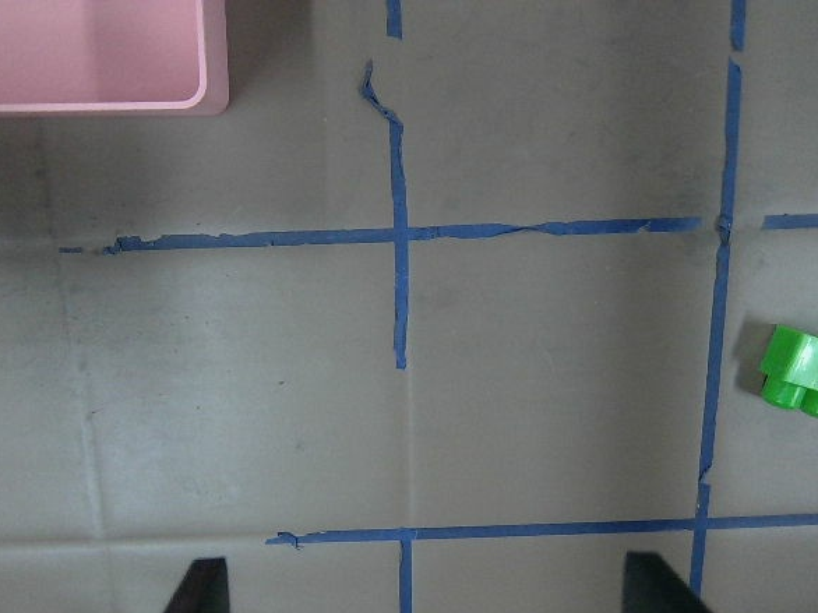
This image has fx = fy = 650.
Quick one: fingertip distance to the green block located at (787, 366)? ~0.422 metres
